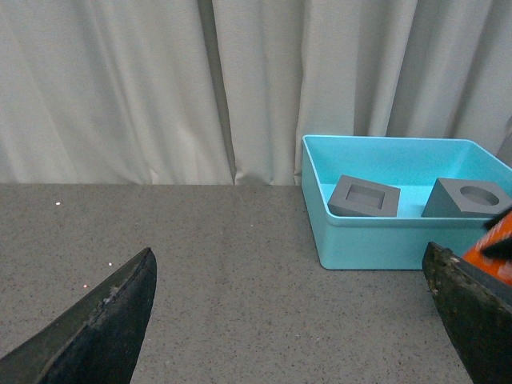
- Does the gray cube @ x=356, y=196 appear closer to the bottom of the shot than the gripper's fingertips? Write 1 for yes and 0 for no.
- 0
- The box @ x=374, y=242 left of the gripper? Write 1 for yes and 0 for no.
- 0
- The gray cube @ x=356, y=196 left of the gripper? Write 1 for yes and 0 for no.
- 0
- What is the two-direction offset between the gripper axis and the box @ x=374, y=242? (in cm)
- right 14.2 centimetres, down 18.8 centimetres
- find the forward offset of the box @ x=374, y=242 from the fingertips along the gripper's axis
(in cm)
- 24.6 centimetres
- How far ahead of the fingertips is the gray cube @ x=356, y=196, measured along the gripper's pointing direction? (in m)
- 0.332 metres
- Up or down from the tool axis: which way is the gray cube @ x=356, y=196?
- down
